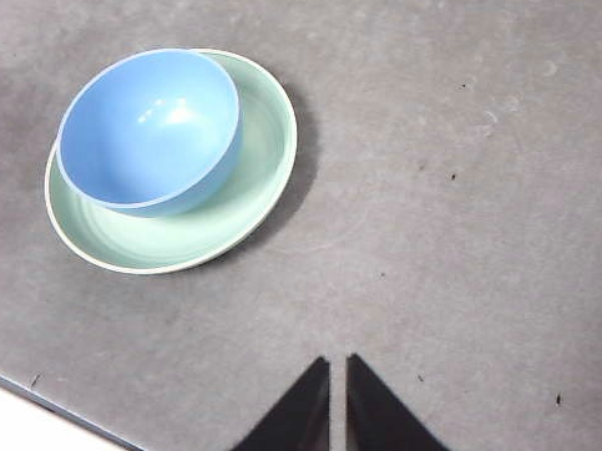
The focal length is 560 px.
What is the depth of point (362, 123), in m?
0.44
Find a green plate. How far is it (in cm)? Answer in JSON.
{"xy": [119, 242], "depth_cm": 43.1}
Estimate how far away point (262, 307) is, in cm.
39.1
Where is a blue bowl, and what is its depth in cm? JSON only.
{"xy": [152, 132], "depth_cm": 45.1}
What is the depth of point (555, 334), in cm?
35.5
